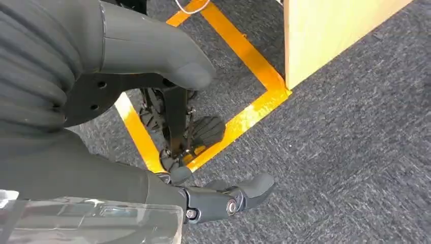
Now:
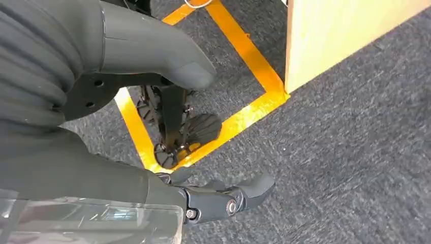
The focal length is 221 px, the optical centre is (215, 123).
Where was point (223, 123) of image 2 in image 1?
[226, 125]
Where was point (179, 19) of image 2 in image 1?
[176, 25]
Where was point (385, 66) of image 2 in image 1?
[384, 55]
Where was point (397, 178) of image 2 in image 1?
[408, 166]
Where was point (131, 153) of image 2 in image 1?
[137, 161]
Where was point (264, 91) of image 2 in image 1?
[265, 90]
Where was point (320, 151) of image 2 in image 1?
[327, 145]
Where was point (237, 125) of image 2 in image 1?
[241, 125]
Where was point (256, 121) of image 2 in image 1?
[260, 119]
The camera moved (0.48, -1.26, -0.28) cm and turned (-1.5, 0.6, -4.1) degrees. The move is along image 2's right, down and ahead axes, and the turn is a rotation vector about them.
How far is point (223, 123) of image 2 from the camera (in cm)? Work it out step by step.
Match in image 1: (226, 125)
Lens distortion: small
Without the rotation = (226, 125) rotated by (1.5, -0.6, 4.1) degrees = (224, 120)
Parallax in y = 120 - 123 = -3 px, too small to triangulate
Depth: about 72.6 cm
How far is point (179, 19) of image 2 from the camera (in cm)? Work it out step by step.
Match in image 1: (176, 25)
Lens distortion: small
Without the rotation = (176, 25) rotated by (1.5, -0.6, 4.1) degrees = (181, 15)
Parallax in y = 15 - 19 = -4 px, too small to triangulate
Depth: about 90.1 cm
